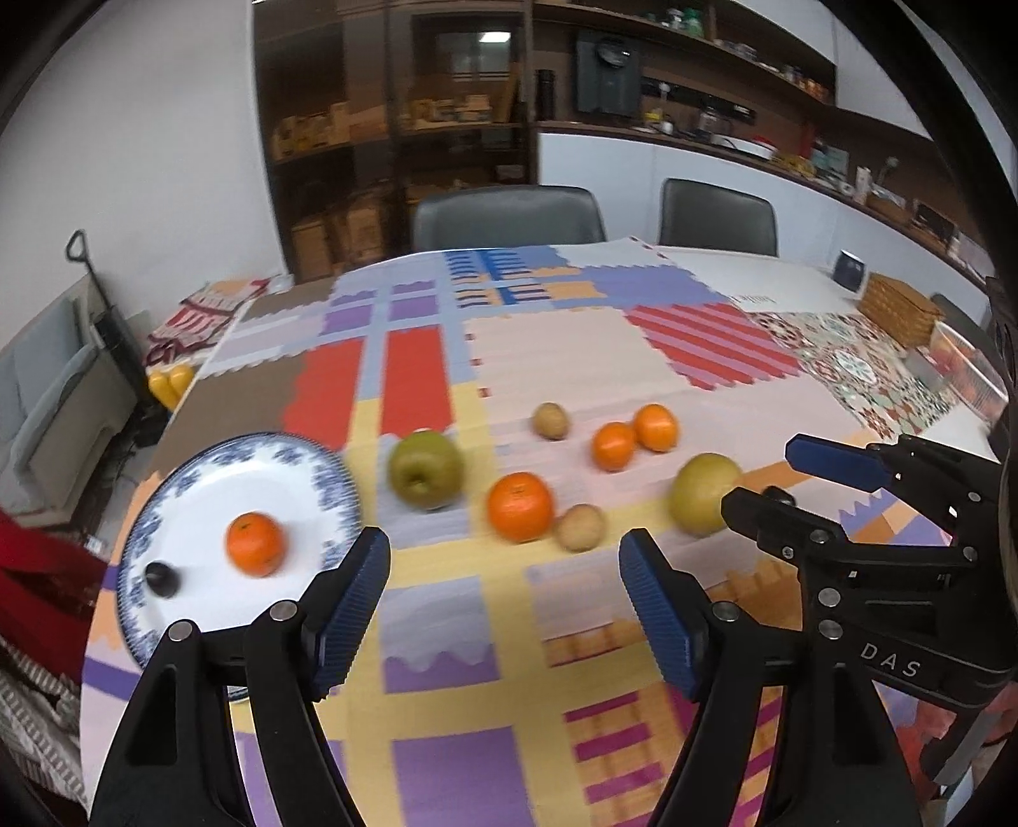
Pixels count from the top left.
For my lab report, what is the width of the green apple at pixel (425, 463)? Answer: 4.7 centimetres.
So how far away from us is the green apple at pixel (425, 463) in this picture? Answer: 22.0 centimetres.
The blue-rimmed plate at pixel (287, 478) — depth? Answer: 25.6 centimetres.
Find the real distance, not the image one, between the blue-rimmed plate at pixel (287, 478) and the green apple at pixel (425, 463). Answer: 12.1 centimetres.
